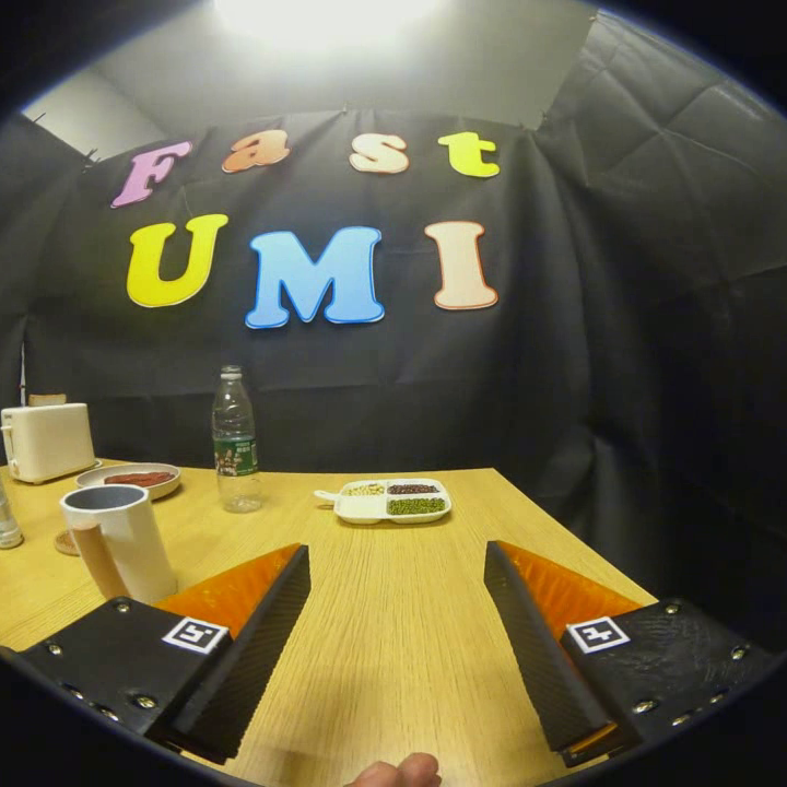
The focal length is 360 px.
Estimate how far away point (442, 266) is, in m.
0.843
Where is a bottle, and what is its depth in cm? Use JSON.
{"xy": [233, 417], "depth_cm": 46.8}
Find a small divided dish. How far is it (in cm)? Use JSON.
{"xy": [364, 509], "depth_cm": 44.6}
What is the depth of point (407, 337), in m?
0.845
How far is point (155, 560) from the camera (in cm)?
20.4
